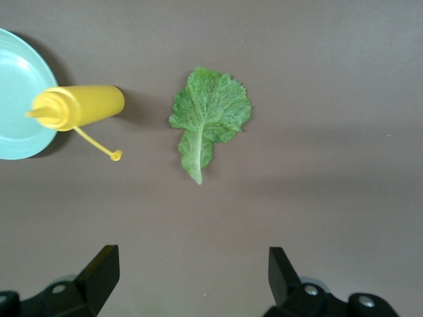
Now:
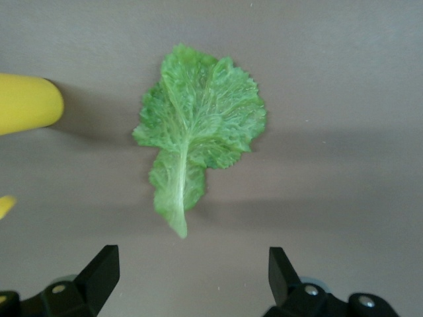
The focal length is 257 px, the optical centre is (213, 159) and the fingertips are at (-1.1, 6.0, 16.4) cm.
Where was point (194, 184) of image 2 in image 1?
[206, 152]
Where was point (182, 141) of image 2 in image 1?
[199, 125]
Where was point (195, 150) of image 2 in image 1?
[207, 131]
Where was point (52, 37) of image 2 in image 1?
[119, 61]
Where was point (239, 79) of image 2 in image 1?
[234, 87]
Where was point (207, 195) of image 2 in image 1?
[214, 159]
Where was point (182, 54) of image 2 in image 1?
[199, 72]
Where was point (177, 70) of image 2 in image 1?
[197, 82]
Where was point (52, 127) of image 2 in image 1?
[116, 116]
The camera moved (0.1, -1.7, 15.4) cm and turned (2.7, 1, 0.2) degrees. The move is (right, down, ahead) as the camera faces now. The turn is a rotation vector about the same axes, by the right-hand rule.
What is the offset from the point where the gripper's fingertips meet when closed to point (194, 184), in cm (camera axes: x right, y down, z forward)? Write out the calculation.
In image 1: (206, 152)
Lens distortion: small
Corrected for the turn = (206, 152) rotated by (-2.7, -1, -0.2) degrees = (202, 164)
Shift in y = 164 - 184 = -20 px
Pixels from centre = 164 - 159 = 5 px
Depth = (focal length * move down - pixels from centre * move ahead) / shift = (257 * (-1.7) - 5 * 15.4) / (-20) = (-436.9 - 77) / (-20) = -513.9 / (-20) = 25.7 cm
Right of the camera = (x - centre x) * depth / focal length = (194 - 213) * 25.7 / 257 = -1.9 cm
Down from the camera = (y - centre y) * depth / focal length = (184 - 159) * 25.7 / 257 = 2.5 cm
From the fingertips = (right, down, depth) - fingertips = (-1.9, 2.5, 25.7) - (-1.1, 6.0, 16.4) = (-0.8, -3.5, 9.3) cm
Between the fingers? no
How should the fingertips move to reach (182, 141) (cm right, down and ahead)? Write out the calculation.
In image 1: (199, 125)
Lens distortion: small, but the shift is too small to rely on once the turn is undone
Depth by eye ~ 24.1 cm
Right of the camera = (x - centre x) * depth / focal length = (182 - 213) * 24.1 / 257 = -2.9 cm
Down from the camera = (y - centre y) * depth / focal length = (141 - 159) * 24.1 / 257 = -1.7 cm
From the fingertips = (right, down, depth) - fingertips = (-2.9, -1.7, 24.1) - (-1.1, 6.0, 16.4) = (-1.8, -7.7, 7.7) cm
Between the fingers? no
